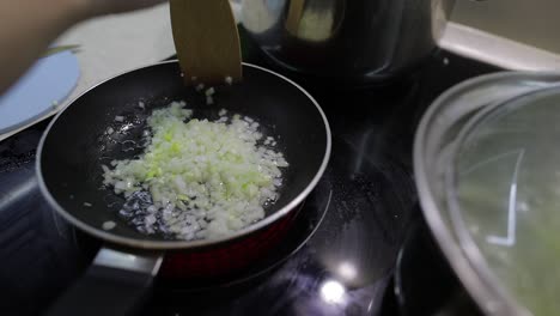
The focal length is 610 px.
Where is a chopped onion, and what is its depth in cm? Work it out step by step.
Pixel: (200, 174)
Edges: (104, 181), (286, 164)
Size in the image = √((286 − 104)² + (181 − 164)²) = 183 px
Real size ≈ 14.0 cm
Depth = focal length × real size ÷ size in the image = 610 × 14.0 ÷ 183 = 46.7 cm
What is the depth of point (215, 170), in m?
0.47
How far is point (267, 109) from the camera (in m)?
0.53
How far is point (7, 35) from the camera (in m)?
0.42
